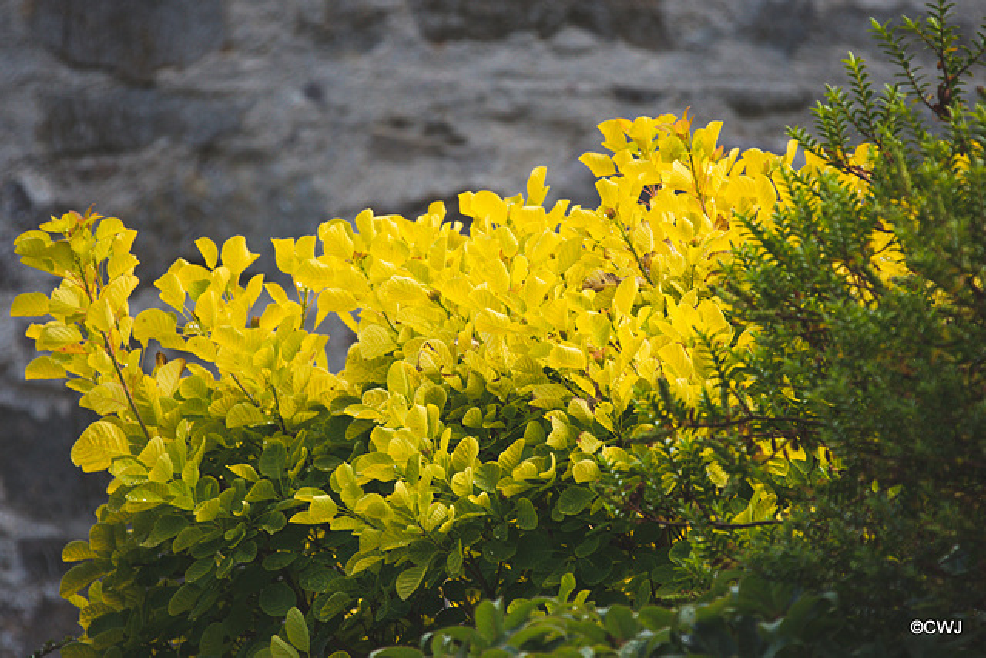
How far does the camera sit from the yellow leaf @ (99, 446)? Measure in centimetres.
108.4 centimetres

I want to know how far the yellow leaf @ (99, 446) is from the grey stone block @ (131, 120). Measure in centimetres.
95.0 centimetres

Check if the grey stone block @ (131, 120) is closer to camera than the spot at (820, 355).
No

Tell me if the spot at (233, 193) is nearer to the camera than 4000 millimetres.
Yes

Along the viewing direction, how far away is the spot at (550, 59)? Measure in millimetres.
1958 millimetres

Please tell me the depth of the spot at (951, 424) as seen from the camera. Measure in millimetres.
865 millimetres

